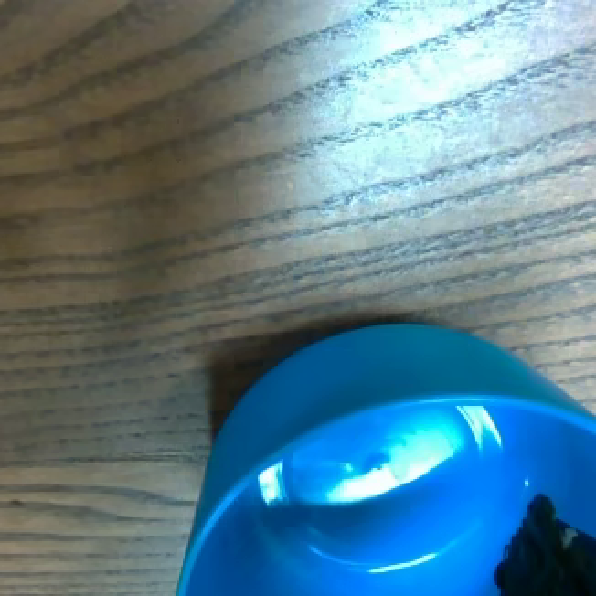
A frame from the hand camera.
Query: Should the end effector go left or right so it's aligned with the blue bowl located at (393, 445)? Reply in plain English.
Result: To reach the blue bowl located at (393, 445), the hand has to go right.
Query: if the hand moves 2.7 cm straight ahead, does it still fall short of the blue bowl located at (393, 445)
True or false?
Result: true
